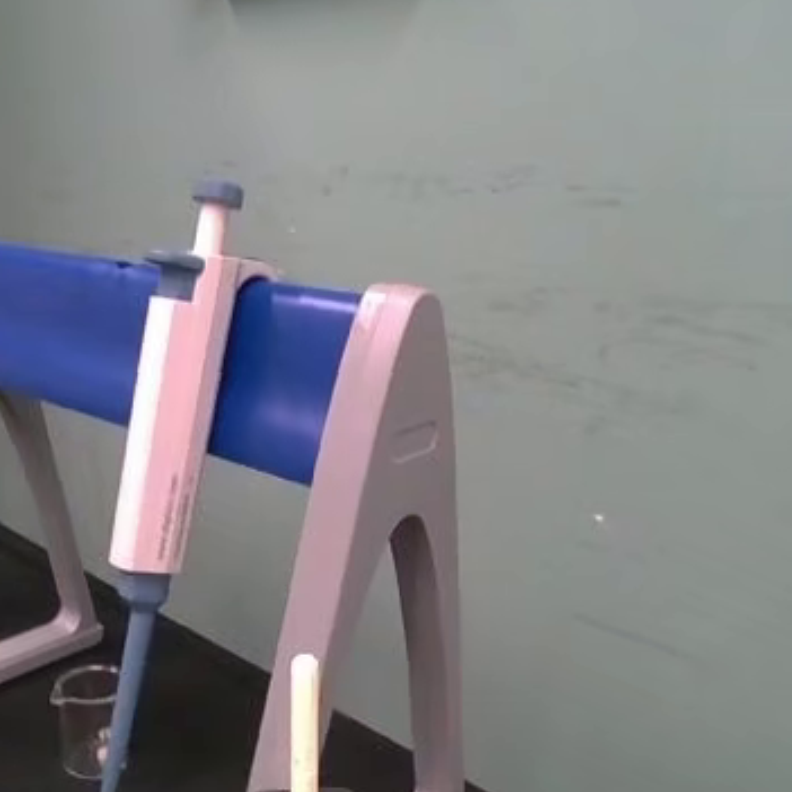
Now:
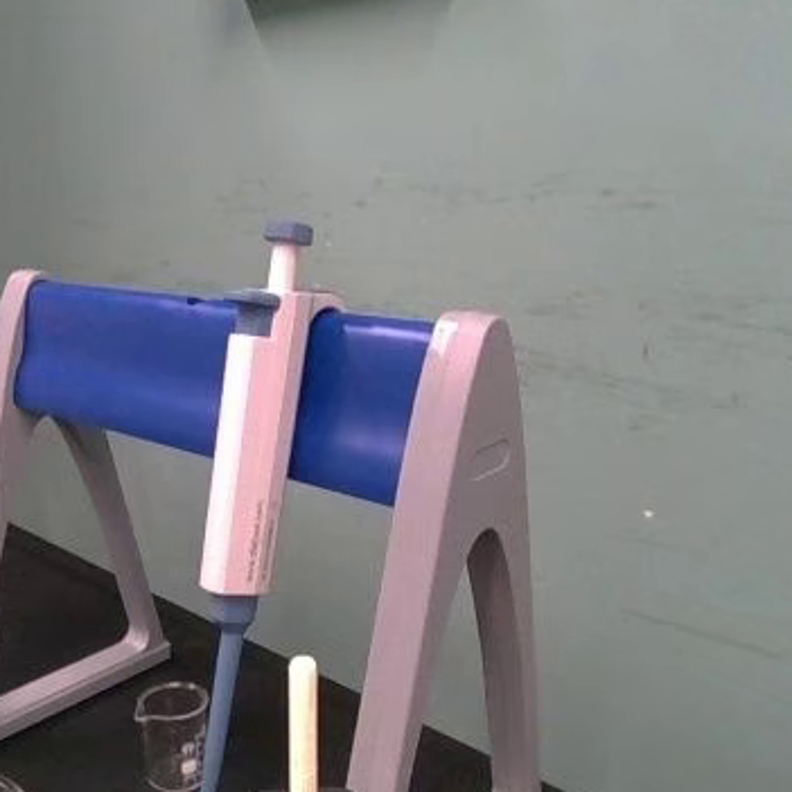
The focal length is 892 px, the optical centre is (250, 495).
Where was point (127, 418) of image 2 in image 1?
[51, 385]
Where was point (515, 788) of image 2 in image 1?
[437, 787]
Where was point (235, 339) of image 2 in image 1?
[156, 302]
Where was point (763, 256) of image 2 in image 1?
[724, 260]
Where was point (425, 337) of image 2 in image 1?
[352, 308]
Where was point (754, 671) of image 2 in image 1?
[695, 681]
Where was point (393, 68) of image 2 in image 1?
[365, 51]
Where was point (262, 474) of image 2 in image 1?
[178, 446]
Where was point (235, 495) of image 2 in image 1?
[149, 466]
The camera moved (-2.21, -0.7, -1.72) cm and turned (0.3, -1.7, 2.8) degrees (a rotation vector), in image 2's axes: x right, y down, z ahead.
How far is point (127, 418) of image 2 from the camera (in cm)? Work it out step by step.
Same point in image 1: (51, 385)
Lens distortion: small
Without the rotation = (51, 385) rotated by (-0.3, 1.7, -2.8) degrees = (74, 400)
Disparity in x = 74 - 127 = -53 px
Pixels from centre = 74 - 250 = -176 px
Depth = (focal length × move right - pixels from centre × move ahead) / disparity = (892 × (-2.21) - (-176) × (-1.72)) / (-53) = (-1971.32 - 302.72) / (-53) = -2274.04 / (-53) = 42.9 cm
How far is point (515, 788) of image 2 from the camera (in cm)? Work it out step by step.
Same point in image 1: (437, 787)
Lens distortion: small
Without the rotation = (437, 787) rotated by (-0.3, 1.7, -2.8) degrees = (479, 784)
Disparity in x = 479 - 515 = -36 px
Pixels from centre = 479 - 250 = 229 px
Depth = (focal length × move right - pixels from centre × move ahead) / disparity = (892 × (-2.21) - 229 × (-1.72)) / (-36) = (-1971.32 - (-393.88)) / (-36) = -1577.44 / (-36) = 43.8 cm
